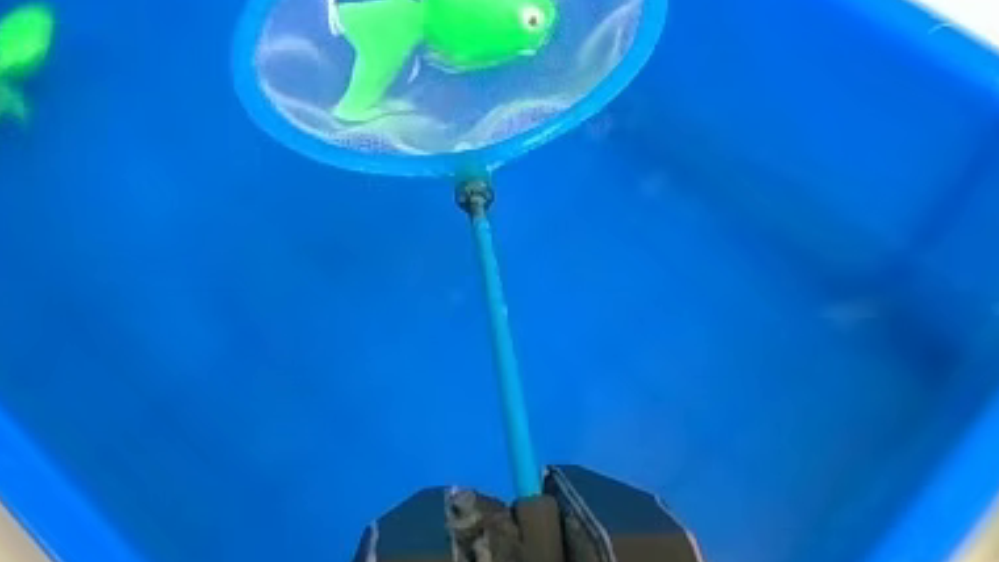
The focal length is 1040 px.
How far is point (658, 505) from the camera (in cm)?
8.0
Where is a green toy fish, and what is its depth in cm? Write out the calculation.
Pixel: (471, 17)
Opposite edges: (331, 30), (557, 19)
Size in the image = √((557 − 331)² + (30 − 19)²) = 226 px
True size ≈ 4.1 cm
Depth = focal length × true size / size in the image = 1040 × 4.1 / 226 = 18.9 cm
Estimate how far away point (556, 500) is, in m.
0.08
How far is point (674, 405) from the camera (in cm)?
22.7
